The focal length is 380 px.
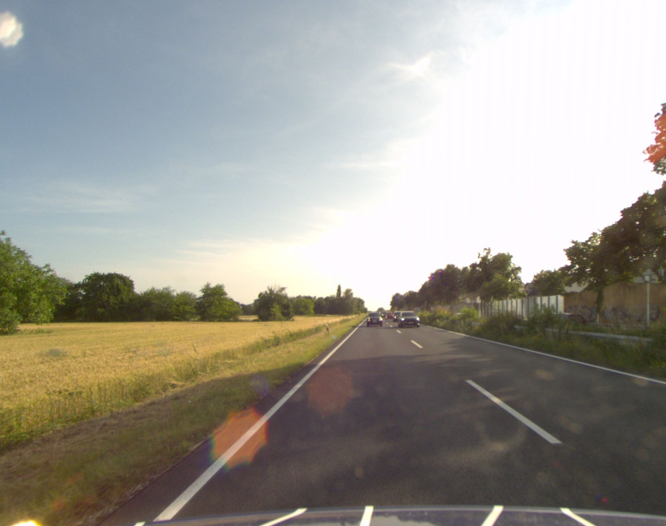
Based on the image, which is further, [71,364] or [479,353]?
[71,364]

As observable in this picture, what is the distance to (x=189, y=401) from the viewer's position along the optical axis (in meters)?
8.11

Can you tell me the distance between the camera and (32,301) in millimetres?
39159

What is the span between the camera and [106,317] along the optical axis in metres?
82.9

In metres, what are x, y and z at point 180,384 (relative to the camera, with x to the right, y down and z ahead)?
(-5.14, 4.24, 13.28)

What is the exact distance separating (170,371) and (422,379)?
29.2 feet

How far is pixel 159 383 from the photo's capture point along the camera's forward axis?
12.5 metres

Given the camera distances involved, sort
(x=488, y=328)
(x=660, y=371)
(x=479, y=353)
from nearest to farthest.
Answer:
1. (x=660, y=371)
2. (x=479, y=353)
3. (x=488, y=328)

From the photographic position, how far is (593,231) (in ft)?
129

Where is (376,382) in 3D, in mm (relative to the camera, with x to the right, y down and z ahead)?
(1067, 2816, 8626)

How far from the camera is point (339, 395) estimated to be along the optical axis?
7472 mm

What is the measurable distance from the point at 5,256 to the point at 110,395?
36302mm

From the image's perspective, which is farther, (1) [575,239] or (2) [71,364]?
(1) [575,239]

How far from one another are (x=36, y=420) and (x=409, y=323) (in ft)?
106

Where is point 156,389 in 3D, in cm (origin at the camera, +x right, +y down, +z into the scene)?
(-547, 405, 1222)

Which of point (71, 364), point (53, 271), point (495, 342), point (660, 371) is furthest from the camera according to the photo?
point (53, 271)

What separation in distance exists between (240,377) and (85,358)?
11.8 m

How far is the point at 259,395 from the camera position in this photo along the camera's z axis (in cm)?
743

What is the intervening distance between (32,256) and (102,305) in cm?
4497

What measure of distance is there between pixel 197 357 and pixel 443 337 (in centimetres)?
1344

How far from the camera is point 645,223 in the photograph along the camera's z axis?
29237mm

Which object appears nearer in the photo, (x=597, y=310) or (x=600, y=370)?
(x=600, y=370)

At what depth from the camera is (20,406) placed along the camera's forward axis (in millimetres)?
8558
